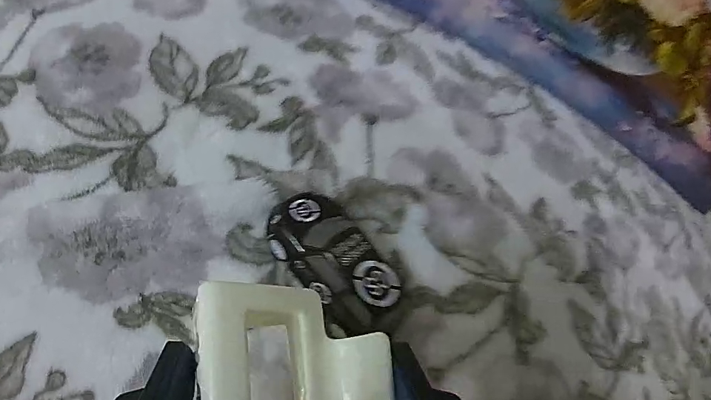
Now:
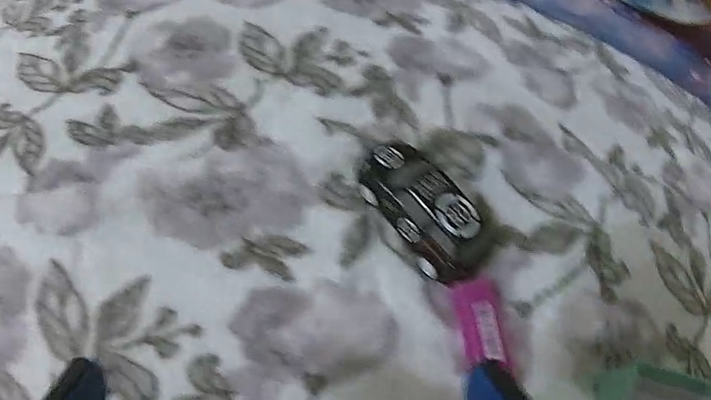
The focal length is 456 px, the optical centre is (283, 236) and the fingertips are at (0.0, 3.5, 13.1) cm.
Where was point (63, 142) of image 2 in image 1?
out of view
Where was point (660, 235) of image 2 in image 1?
[578, 292]
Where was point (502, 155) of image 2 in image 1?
[424, 209]
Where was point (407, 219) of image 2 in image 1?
[320, 283]
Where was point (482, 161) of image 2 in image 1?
[403, 216]
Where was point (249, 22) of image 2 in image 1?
[165, 35]
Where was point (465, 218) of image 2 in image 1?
[384, 287]
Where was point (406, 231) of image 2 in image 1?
[317, 292]
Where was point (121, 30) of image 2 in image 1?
[23, 31]
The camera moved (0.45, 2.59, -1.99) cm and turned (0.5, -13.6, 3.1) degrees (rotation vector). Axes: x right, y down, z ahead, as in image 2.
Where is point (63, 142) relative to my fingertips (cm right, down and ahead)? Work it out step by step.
Same point in image 1: out of view, so can't triangulate
Estimated depth ≈ 22.7 cm
Right of the camera ≈ -12.2 cm
Down from the camera ≈ -5.2 cm
Offset = (right, down, depth) - fingertips = (-12.2, -5.2, 22.7) - (0.0, 3.5, 13.1) = (-12.2, -8.7, 9.6) cm
Would closing now pinch that exact spot? no
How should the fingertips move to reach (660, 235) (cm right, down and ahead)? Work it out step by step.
Same point in image 1: (578, 292)
Lens distortion: too large to triangulate
Estimated depth ≈ 20.8 cm
Right of the camera ≈ 23.1 cm
Down from the camera ≈ -0.1 cm
Offset = (right, down, depth) - fingertips = (23.1, -0.1, 20.8) - (0.0, 3.5, 13.1) = (23.1, -3.6, 7.7) cm
Would closing now pinch that exact spot? no
